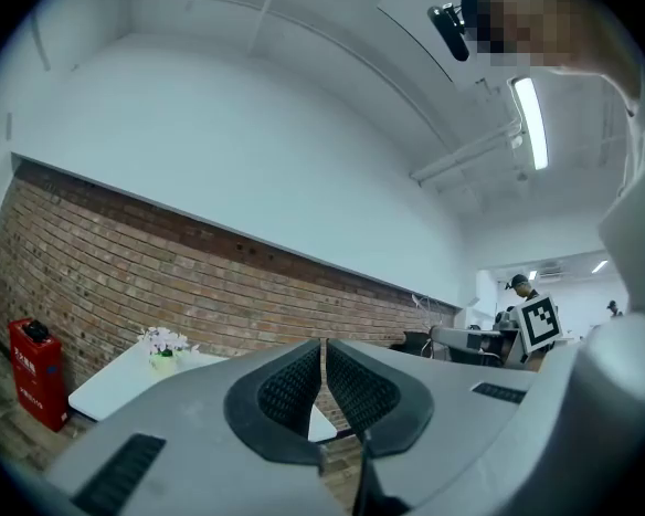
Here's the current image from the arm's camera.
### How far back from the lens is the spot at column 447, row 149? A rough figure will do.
approx. 5 ft

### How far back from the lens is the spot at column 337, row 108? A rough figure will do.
approx. 4 ft

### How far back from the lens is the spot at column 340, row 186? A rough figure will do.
approx. 4 ft

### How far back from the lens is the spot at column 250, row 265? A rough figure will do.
approx. 3 ft

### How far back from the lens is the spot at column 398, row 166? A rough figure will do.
approx. 5 ft

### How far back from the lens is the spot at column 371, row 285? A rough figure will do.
approx. 4 ft

